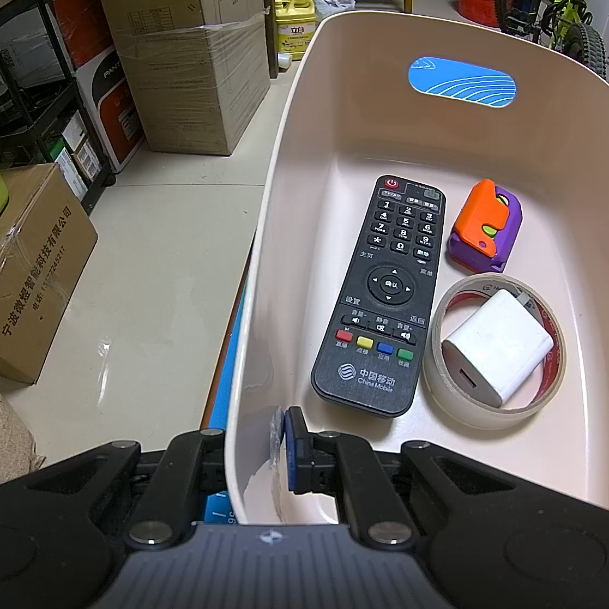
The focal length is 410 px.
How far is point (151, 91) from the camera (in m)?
0.84
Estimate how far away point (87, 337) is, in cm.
75.4
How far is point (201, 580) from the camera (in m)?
0.05
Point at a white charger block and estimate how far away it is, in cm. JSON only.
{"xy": [496, 348], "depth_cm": 18.2}
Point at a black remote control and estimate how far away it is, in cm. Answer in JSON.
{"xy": [369, 355], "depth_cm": 18.8}
